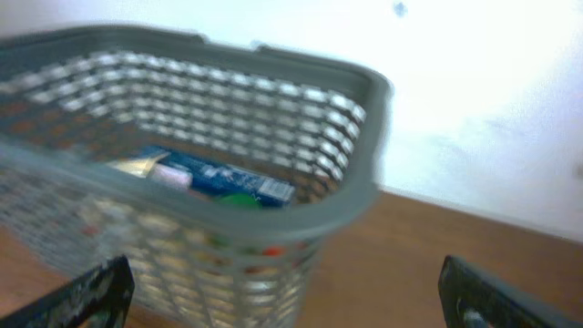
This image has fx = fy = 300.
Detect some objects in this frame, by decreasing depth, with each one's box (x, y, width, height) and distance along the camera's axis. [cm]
- blue box: [137, 146, 159, 62], 45.0 cm
- gray plastic basket: [0, 26, 391, 302], 40.6 cm

